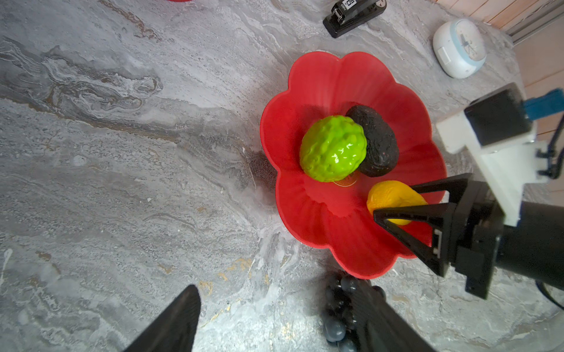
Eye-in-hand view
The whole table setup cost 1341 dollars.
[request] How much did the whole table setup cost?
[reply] The whole table setup cost 1341 dollars.
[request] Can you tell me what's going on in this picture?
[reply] A robotic gripper is reaching into a red flower-shaped bowl of fruit on a grey marbled surface, with its jaws around a yellow piece.
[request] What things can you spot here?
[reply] I can see a scalloped bowl, a bumpy fruit, a dark avocado-like fruit, a yellow fruit, a bunch of dark grapes, a black stapler, a rounded white device and robot grippers.
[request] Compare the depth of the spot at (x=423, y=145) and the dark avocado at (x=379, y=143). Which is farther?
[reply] The spot at (x=423, y=145)
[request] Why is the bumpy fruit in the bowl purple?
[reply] It isn't purple; it's bright green.
